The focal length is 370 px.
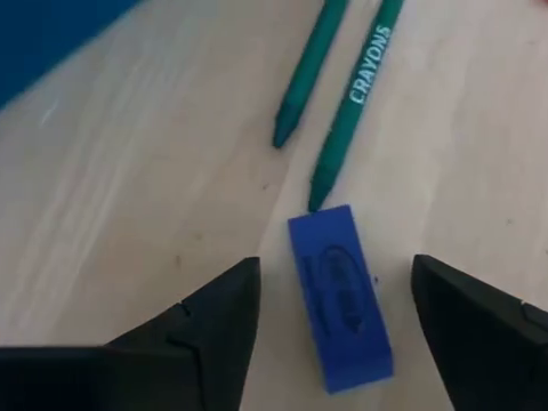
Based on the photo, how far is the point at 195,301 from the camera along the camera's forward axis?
76 millimetres

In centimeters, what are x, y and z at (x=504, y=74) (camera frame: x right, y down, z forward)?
(8.2, -4.6, 12.5)

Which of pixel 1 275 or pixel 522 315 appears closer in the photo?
pixel 522 315

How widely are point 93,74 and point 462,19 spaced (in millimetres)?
133

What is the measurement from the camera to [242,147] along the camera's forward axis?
0.396 ft

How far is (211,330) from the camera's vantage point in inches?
2.60

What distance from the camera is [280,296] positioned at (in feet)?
0.354

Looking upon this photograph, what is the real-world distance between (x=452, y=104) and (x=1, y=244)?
0.149 meters

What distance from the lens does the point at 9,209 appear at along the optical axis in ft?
0.385

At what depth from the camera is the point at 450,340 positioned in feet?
0.267

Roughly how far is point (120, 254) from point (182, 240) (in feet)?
0.060

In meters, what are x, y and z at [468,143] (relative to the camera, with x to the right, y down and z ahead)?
(0.065, -0.021, 0.119)

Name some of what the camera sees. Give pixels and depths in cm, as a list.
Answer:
- blue eraser [340,295]: 10.3 cm

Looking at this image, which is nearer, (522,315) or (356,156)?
(522,315)

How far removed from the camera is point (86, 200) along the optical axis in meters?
0.117

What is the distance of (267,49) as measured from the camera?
13.0 centimetres

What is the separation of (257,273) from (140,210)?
0.043 metres
